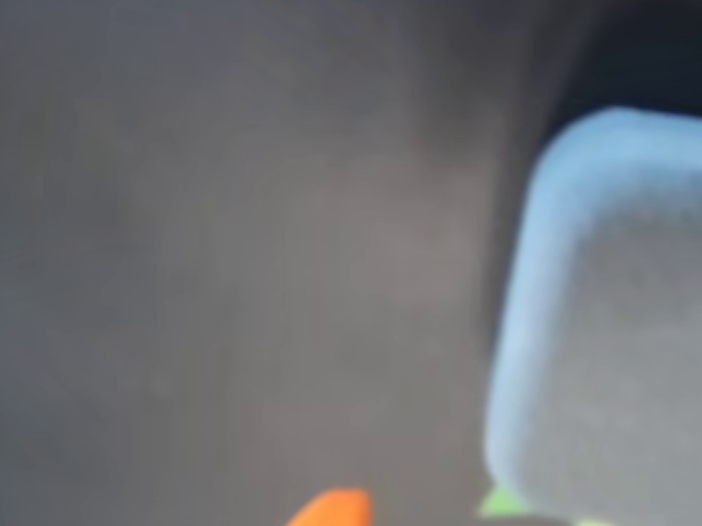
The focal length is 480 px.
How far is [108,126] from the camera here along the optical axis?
5.01 inches

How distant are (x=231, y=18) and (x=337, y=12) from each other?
2.4 centimetres

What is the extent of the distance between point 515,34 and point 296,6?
4.7cm

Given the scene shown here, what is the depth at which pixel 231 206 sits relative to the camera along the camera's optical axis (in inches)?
5.07

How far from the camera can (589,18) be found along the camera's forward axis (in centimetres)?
10.2

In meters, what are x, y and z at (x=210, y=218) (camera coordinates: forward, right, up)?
(0.131, -0.038, 0.011)

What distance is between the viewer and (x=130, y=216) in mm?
134

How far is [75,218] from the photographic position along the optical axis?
0.137 meters

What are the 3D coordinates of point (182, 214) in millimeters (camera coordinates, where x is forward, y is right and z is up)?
(132, -45, 12)

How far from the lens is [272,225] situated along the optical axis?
0.128 metres

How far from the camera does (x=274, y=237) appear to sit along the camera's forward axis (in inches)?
5.09

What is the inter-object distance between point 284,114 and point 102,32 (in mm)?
47

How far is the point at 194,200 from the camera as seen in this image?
0.426ft

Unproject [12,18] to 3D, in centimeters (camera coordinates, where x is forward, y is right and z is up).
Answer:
(12.3, -8.2, 5.8)

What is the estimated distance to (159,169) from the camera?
0.129 metres
